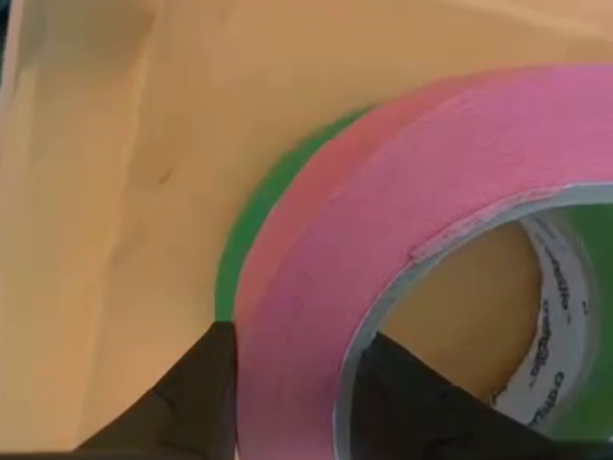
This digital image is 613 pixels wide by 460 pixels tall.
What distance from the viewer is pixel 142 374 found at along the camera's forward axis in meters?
0.163

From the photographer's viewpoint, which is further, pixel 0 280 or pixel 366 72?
pixel 366 72

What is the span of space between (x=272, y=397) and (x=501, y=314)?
10.4cm

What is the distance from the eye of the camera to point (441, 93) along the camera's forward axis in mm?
87

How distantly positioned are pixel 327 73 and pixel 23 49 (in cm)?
8.8

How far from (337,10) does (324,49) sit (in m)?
0.011

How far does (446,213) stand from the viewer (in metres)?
0.083

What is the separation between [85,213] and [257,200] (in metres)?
0.052

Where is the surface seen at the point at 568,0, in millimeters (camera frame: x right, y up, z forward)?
(70, 62, 154)

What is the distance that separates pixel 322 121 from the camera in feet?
0.507

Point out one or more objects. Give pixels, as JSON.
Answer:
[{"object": "pink tape roll", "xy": [501, 234]}]

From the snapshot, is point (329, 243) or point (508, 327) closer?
point (329, 243)

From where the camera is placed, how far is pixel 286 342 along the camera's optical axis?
8.4cm

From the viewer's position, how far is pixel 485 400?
171 millimetres

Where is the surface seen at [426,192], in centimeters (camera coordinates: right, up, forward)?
(1.8, 0.5, 8.2)

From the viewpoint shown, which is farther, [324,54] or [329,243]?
[324,54]

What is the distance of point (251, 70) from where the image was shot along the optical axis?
150 mm

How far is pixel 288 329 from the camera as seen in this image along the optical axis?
8.4cm
